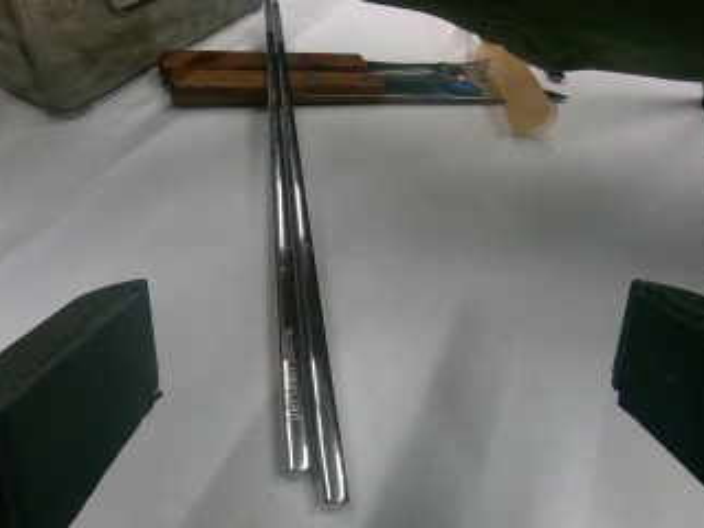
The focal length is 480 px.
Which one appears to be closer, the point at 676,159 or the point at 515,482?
the point at 515,482

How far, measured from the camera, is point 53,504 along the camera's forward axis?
6.3cm

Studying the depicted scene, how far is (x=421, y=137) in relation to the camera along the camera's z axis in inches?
8.76

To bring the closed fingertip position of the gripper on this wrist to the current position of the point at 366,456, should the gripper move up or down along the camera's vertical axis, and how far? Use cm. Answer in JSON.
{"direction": "down", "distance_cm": 4.4}

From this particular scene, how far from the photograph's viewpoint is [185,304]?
0.487 ft

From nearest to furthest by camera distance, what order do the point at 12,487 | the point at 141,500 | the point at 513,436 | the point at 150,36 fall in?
the point at 12,487, the point at 141,500, the point at 513,436, the point at 150,36

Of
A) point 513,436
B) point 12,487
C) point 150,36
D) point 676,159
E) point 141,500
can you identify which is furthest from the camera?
point 676,159

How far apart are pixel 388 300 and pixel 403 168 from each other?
0.071 metres

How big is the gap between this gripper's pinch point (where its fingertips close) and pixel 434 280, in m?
0.061

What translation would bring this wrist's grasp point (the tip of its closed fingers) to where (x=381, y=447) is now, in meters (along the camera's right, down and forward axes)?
(0.001, 0.043, 0.017)

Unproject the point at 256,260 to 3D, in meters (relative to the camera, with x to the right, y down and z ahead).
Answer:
(-0.033, -0.001, 0.164)

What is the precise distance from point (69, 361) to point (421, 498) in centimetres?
9.5

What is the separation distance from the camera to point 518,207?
0.202 meters

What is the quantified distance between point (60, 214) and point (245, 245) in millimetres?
65

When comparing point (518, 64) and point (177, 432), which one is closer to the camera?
point (177, 432)

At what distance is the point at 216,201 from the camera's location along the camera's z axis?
0.583 feet

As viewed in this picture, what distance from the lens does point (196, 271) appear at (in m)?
0.157

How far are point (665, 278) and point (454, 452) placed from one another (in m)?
0.120

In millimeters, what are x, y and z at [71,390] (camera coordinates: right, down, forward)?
(-39, 18, 66)

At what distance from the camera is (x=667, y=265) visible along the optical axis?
0.195m

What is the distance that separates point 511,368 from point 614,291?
0.060 meters

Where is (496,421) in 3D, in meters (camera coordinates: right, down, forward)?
(0.042, 0.046, 0.141)

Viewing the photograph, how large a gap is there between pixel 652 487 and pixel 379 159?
0.490ft

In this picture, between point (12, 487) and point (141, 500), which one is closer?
point (12, 487)

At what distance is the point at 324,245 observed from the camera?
17.3 centimetres

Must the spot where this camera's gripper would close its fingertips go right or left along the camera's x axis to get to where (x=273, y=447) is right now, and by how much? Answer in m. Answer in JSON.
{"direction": "left", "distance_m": 0.028}

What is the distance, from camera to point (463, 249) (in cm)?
18.2
